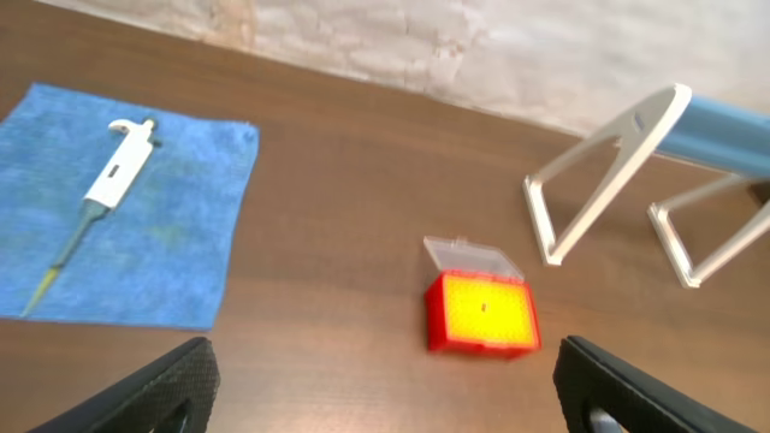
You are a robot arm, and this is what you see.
the blue woven cloth located at (x=142, y=276) offset left or right of the fingertips (centimetres; count right as positive)	-27
the blue woven cloth located at (x=142, y=276) approach-axis distance ahead of gripper (centimetres)	26
